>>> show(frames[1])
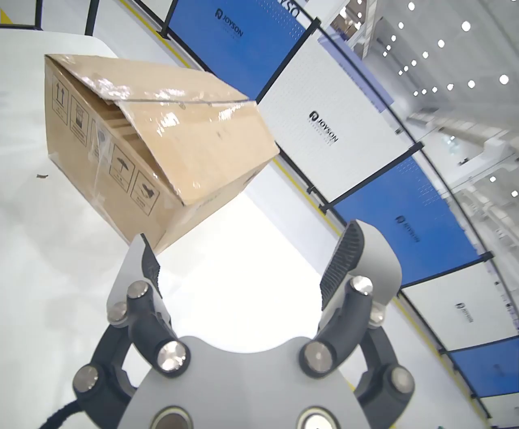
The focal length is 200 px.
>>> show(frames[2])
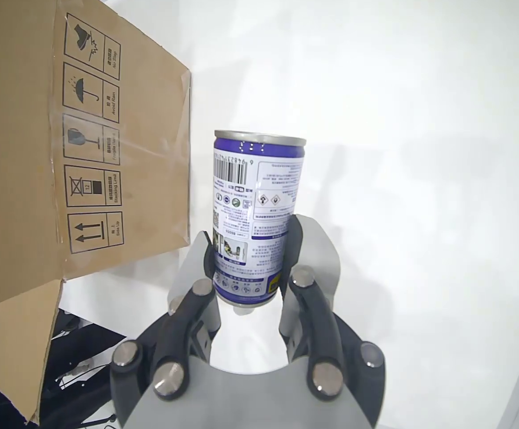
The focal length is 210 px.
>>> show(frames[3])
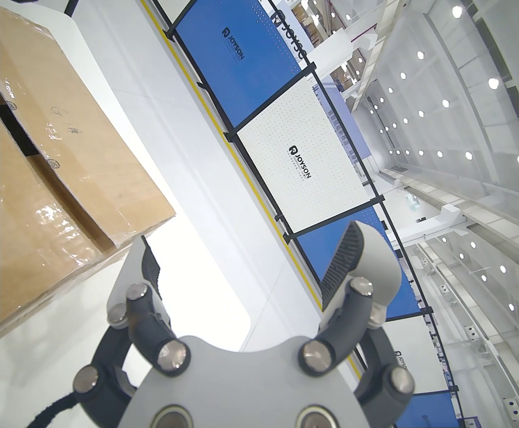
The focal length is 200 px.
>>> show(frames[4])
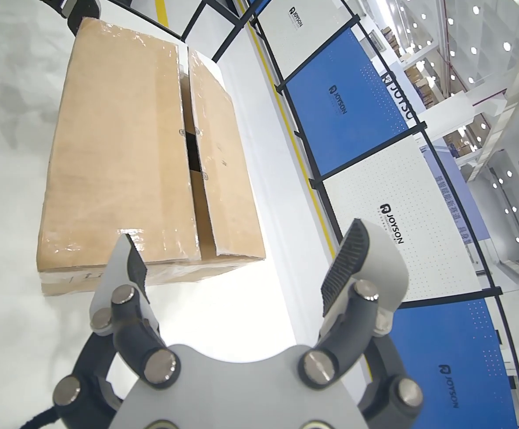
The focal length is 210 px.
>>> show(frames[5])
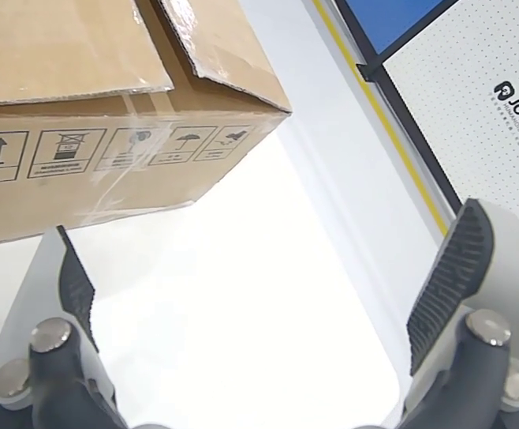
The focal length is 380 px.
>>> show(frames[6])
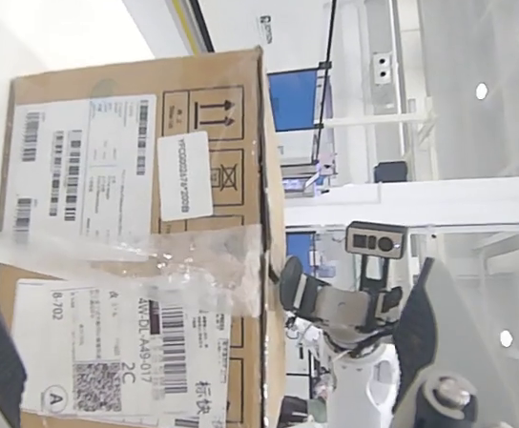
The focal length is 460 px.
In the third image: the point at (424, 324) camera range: 6.8 ft
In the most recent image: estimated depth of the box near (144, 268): 0.8 ft
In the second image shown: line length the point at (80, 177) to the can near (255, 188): 0.6 ft
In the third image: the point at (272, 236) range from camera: 7.5 ft
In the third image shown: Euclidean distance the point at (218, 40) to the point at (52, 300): 9.0 ft
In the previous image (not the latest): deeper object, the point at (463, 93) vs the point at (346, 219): the point at (463, 93)
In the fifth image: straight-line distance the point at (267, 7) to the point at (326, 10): 2.0 ft
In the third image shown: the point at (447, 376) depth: 6.8 ft
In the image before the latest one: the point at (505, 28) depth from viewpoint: 6.1 ft
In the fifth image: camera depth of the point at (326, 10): 7.9 ft
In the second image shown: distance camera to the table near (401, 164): 0.7 ft
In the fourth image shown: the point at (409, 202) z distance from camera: 6.6 ft
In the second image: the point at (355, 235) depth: 0.8 ft
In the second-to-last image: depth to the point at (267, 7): 6.5 ft
